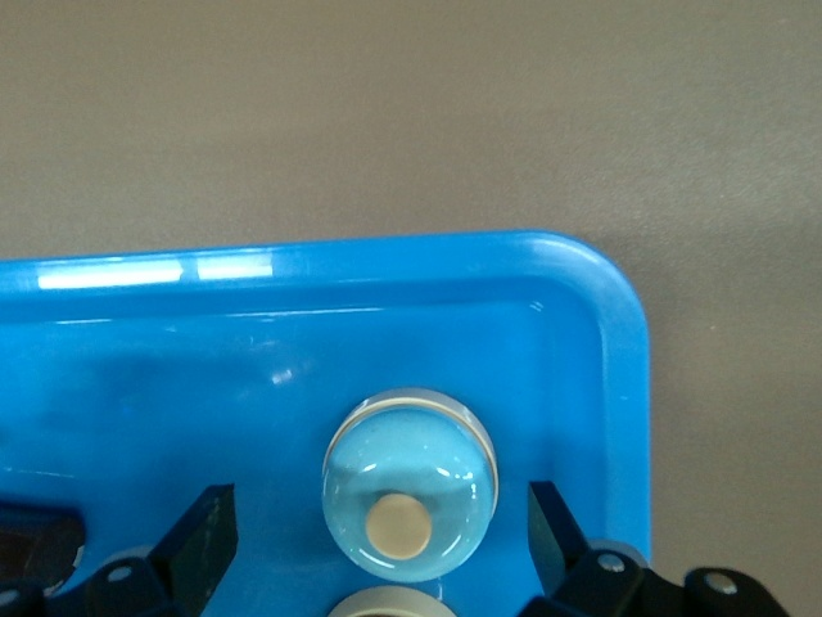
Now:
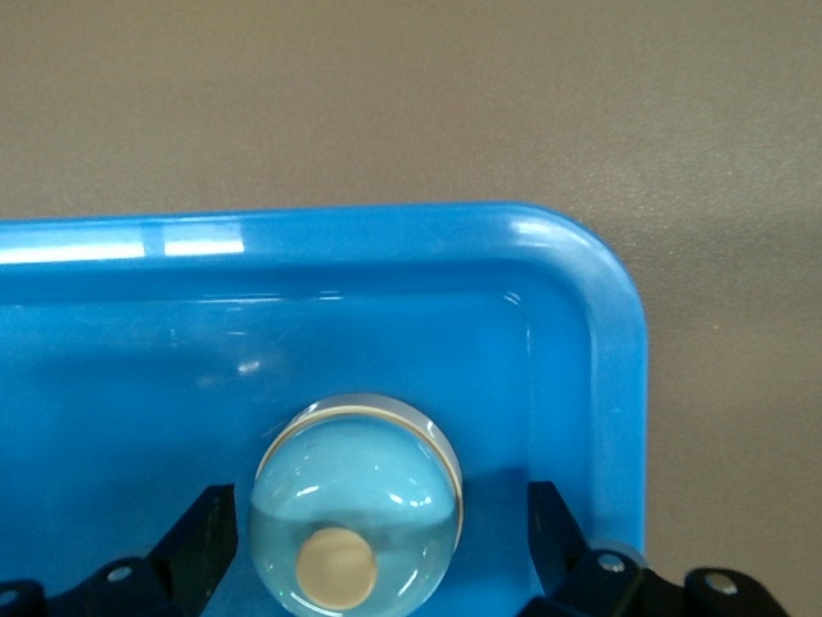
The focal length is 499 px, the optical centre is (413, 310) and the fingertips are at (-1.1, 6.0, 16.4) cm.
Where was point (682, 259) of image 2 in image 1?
[682, 270]
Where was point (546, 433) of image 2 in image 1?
[566, 418]
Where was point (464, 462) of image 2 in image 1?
[496, 443]
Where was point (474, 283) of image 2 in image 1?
[503, 294]
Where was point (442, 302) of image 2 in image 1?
[475, 310]
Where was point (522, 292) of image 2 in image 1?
[544, 301]
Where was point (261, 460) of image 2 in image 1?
[329, 445]
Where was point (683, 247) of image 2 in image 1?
[683, 260]
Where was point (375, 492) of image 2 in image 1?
[426, 466]
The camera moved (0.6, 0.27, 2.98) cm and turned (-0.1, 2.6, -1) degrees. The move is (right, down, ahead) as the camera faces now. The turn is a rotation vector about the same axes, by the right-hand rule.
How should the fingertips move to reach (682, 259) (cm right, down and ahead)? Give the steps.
Same point in image 1: (682, 270)
Lens distortion: small
Corrected for the turn = (682, 270) rotated by (0.1, -2.6, 1) degrees = (654, 274)
Shift in x = 654 - 682 = -28 px
Pixels from centre = 654 - 413 = 241 px
Depth = (focal length * move right - pixels from centre * move ahead) / shift = (499 * 0.6 - 241 * 2.98) / (-28) = (299.4 - 718.18) / (-28) = -418.78 / (-28) = 15.0 cm
Right of the camera = (x - centre x) * depth / focal length = (682 - 413) * 15.0 / 499 = 8.1 cm
Down from the camera = (y - centre y) * depth / focal length = (259 - 310) * 15.0 / 499 = -1.5 cm
From the fingertips = (right, down, depth) - fingertips = (8.1, -1.5, 15.0) - (-1.1, 6.0, 16.4) = (9.2, -7.5, -1.4) cm
Would closing now pinch that exact spot? no
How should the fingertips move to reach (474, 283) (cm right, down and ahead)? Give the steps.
Same point in image 1: (503, 294)
Lens distortion: small
Corrected for the turn = (503, 294) rotated by (0.1, -2.6, 1) degrees = (480, 295)
Shift in y = 295 - 283 = 12 px
Pixels from centre = 295 - 310 = -15 px
Depth = (focal length * move down - pixels from centre * move ahead) / shift = (499 * 0.27 - (-15) * 2.98) / 12 = (134.73 - (-44.7)) / 12 = 179.43 / 12 = 15.0 cm
Right of the camera = (x - centre x) * depth / focal length = (474 - 413) * 15.0 / 499 = 1.8 cm
Down from the camera = (y - centre y) * depth / focal length = (283 - 310) * 15.0 / 499 = -0.8 cm
From the fingertips = (right, down, depth) - fingertips = (1.8, -0.8, 15.0) - (-1.1, 6.0, 16.4) = (2.9, -6.8, -1.4) cm
Would closing now pinch that exact spot? no
